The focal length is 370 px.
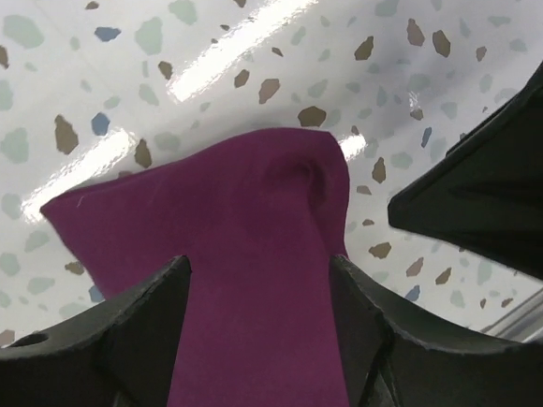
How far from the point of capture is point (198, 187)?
0.217 m

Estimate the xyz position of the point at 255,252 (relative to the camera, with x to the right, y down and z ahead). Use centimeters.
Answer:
(-1.0, 3.1, 23.0)

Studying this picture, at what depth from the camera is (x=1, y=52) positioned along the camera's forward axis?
0.235 metres

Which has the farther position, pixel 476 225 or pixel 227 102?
pixel 227 102

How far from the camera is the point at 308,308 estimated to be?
0.241 meters

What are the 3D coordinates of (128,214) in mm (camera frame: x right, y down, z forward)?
(-86, 7, 221)

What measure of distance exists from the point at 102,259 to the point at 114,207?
0.124 feet

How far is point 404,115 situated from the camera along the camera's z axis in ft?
0.920

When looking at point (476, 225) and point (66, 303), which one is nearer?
point (476, 225)

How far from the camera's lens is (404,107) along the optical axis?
278 mm

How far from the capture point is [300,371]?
0.841 ft

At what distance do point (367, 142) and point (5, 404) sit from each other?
0.876ft

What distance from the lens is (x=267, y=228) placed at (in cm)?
22.4

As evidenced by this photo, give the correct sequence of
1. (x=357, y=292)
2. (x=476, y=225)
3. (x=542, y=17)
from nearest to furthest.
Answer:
(x=357, y=292) → (x=476, y=225) → (x=542, y=17)

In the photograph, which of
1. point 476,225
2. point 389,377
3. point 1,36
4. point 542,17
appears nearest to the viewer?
point 389,377

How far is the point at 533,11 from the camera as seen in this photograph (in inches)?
10.63

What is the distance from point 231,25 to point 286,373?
245mm

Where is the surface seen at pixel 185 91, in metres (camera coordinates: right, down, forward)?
(-0.060, -0.079, 0.256)

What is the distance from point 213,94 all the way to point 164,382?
0.643 ft

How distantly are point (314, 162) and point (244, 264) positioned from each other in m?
0.078

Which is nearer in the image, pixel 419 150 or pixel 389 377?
pixel 389 377

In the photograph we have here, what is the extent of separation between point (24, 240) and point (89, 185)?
3.00 inches

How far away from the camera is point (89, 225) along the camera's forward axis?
0.226m
